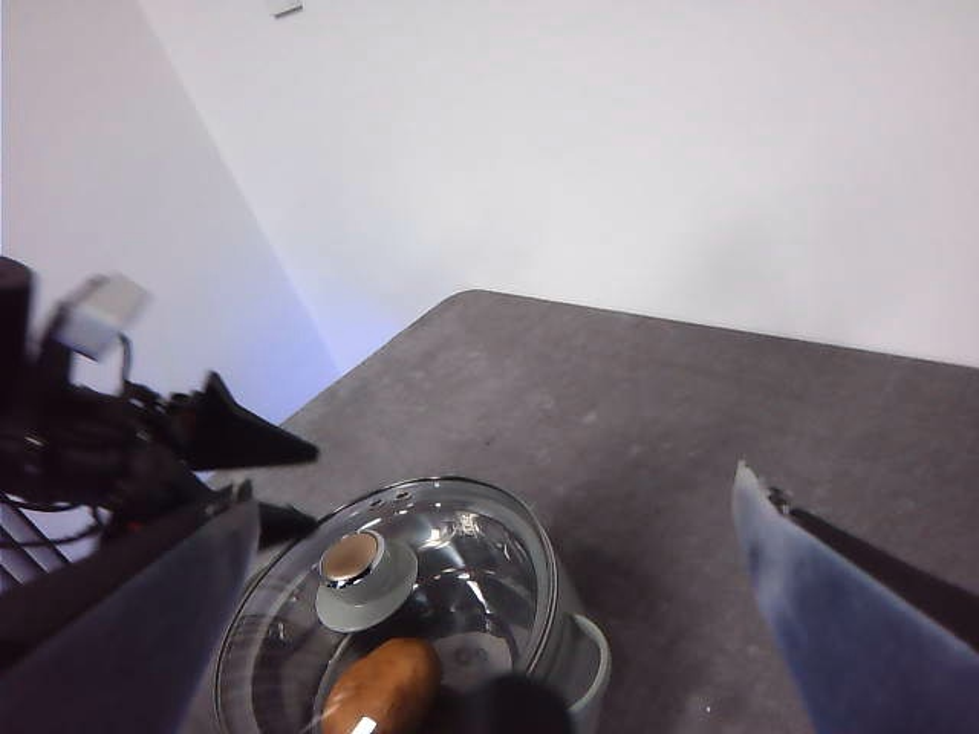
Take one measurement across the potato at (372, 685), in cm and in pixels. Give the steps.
Physical size: about 7.0 cm
Edge pixels: (334, 685), (438, 685)
Size in the image = 438 - 334 = 104 px
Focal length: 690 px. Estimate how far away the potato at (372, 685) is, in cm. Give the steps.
Distance from the camera = focal length * physical size / size in the image = 690 * 7.0 / 104 = 46.4 cm
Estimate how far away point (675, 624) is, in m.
0.543
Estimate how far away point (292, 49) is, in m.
1.098
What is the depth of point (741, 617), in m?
0.532
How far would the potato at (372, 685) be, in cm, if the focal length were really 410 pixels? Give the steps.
Distance from the camera = focal length * physical size / size in the image = 410 * 7.0 / 104 = 27.6 cm
